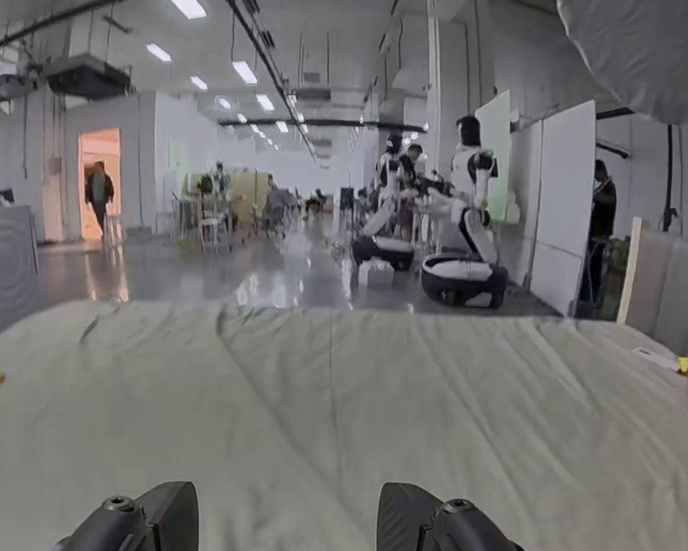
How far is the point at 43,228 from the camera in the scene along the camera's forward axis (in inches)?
211.89

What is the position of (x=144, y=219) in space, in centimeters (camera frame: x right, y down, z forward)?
(-371.8, -115.9, 616.0)

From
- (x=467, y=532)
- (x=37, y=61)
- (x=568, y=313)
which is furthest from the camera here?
(x=37, y=61)

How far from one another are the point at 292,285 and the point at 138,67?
6.17 m

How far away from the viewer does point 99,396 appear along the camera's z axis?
469 millimetres

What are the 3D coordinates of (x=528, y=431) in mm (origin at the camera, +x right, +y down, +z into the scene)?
(294, 228, 487)

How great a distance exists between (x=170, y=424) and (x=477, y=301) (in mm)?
2796

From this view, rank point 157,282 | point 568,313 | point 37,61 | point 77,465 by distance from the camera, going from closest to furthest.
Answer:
point 77,465 < point 568,313 < point 157,282 < point 37,61

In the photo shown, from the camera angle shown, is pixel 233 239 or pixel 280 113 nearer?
pixel 233 239

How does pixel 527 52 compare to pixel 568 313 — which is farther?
pixel 527 52

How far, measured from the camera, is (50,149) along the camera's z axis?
5.36 m

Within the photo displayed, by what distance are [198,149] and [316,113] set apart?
260.2 cm

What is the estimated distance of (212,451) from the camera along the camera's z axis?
0.39 metres

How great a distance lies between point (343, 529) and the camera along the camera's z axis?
0.982 feet

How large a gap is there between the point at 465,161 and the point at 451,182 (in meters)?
0.23

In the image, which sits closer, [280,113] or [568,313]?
[568,313]

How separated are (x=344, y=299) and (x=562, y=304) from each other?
186.9 centimetres

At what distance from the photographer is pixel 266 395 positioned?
0.54 m

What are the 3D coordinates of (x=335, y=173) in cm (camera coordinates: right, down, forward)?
(-12.9, -204.6, 715.1)

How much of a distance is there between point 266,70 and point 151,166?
3100 mm

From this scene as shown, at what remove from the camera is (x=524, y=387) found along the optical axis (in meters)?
0.63

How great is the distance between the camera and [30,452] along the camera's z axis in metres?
0.31

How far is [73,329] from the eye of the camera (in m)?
0.73
